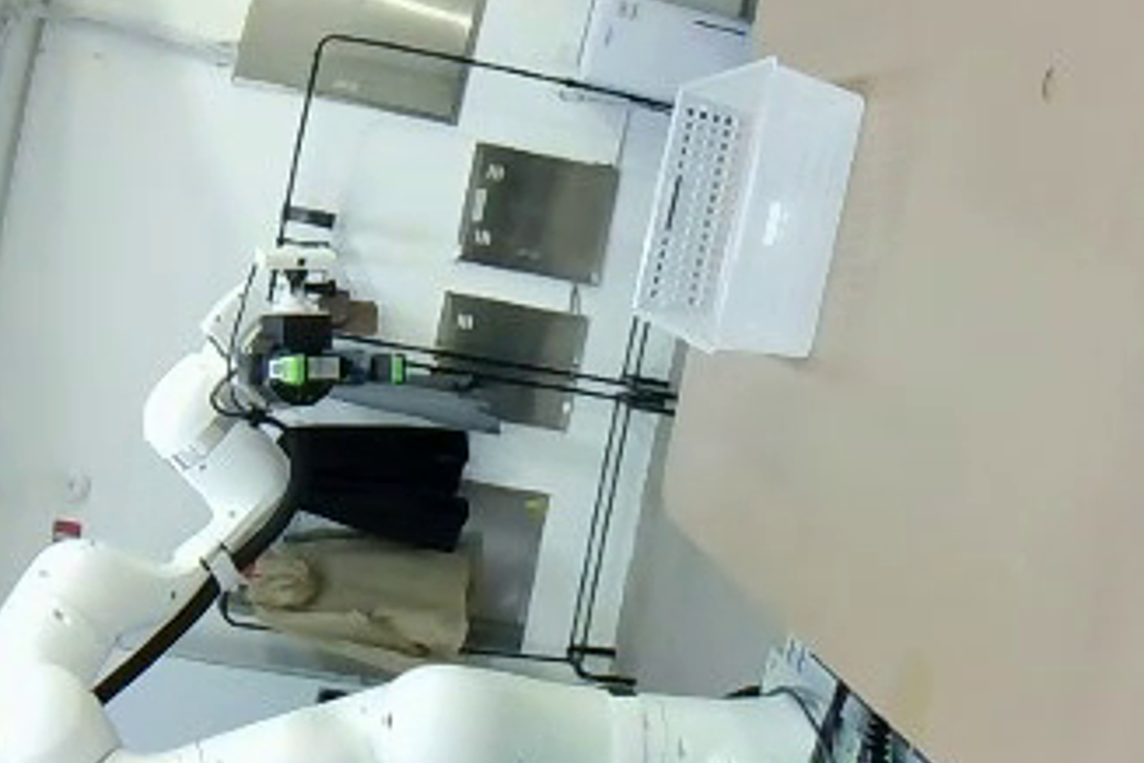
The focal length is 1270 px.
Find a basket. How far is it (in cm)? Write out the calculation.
Pixel: (746, 201)
Opposite edges: (716, 353), (778, 66)
Apparent span = sqrt((778 - 716)^2 + (353 - 66)^2) = 294 px
True span ≈ 20.1 cm
Depth = focal length * true span / apparent span = 1270 * 20.1 / 294 = 86.8 cm
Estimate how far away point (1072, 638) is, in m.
0.541
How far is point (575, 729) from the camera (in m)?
1.014
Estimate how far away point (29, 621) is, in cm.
103.4
